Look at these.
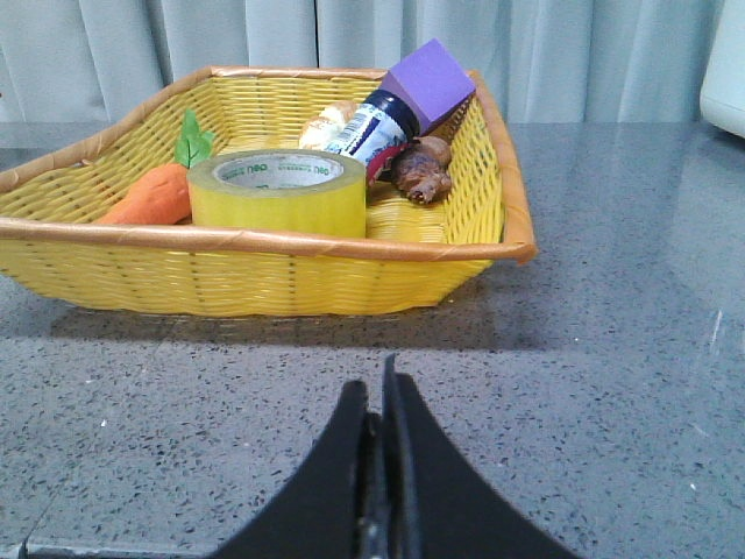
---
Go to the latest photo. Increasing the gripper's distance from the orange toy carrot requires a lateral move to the right.
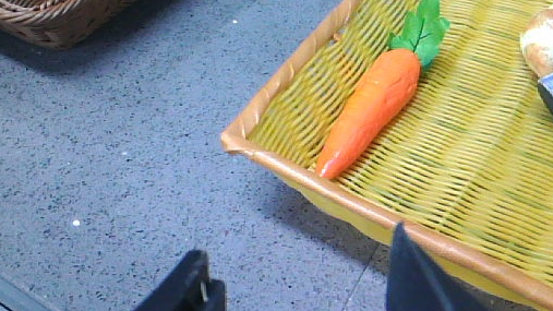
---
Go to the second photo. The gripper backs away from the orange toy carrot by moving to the left.
